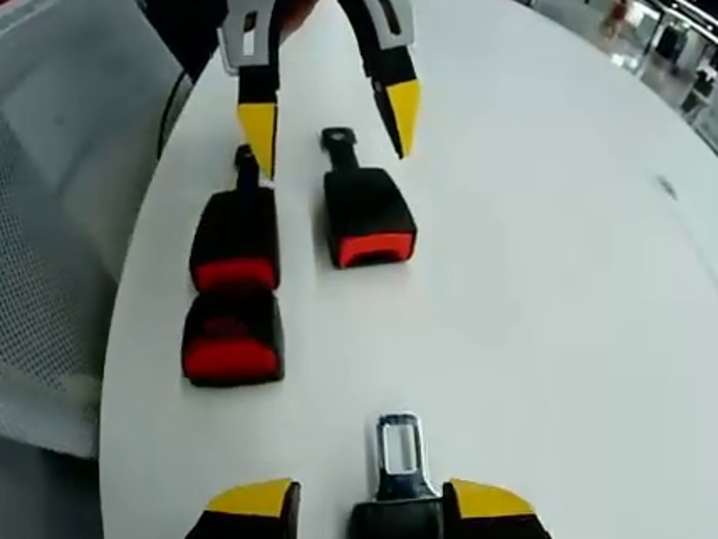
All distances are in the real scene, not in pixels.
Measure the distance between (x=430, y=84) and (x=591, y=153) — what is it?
0.735ft

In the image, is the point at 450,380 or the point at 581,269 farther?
the point at 581,269

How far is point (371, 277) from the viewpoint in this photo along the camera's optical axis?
227 millimetres

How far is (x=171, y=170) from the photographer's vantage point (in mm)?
281

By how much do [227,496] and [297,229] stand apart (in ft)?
0.620

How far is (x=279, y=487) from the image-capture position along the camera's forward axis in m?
0.090

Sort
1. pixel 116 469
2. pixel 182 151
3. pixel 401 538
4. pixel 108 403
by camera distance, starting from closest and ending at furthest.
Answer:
pixel 401 538 < pixel 116 469 < pixel 108 403 < pixel 182 151

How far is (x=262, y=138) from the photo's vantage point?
19.1cm

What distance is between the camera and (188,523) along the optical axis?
13.2cm

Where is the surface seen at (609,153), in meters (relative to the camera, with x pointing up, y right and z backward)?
(0.171, 0.342, -0.386)

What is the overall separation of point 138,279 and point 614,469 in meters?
0.346

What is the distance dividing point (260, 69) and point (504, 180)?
22.9 centimetres

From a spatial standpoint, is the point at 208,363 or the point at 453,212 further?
the point at 453,212

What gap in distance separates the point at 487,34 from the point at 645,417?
804 millimetres

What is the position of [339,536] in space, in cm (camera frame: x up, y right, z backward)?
(-12.9, -0.9, -13.8)

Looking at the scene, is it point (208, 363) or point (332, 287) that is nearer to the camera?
point (208, 363)

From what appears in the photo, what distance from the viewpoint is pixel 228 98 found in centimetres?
36.1

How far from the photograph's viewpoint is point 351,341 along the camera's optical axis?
0.200m

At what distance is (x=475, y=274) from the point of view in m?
0.236

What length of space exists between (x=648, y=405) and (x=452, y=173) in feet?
0.822

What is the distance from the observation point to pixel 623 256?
0.269 m

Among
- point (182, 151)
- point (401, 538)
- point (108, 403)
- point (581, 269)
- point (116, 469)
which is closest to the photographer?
point (401, 538)

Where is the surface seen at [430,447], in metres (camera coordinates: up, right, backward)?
(-0.093, 0.038, -0.168)
